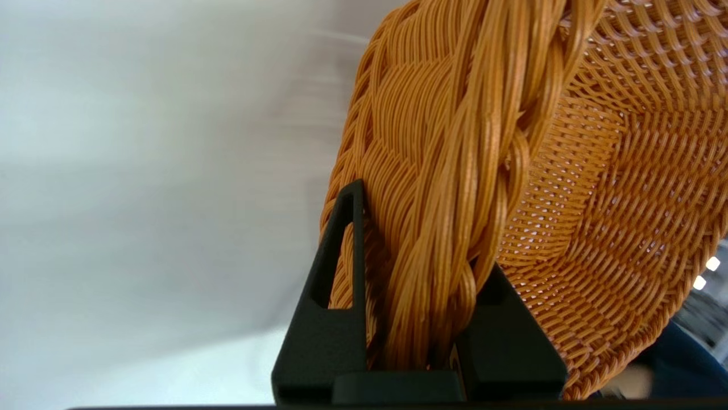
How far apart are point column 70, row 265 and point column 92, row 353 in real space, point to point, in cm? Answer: 5.3
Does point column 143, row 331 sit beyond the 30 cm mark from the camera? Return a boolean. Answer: false
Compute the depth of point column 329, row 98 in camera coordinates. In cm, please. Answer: 18.4
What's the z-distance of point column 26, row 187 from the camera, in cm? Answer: 13.5
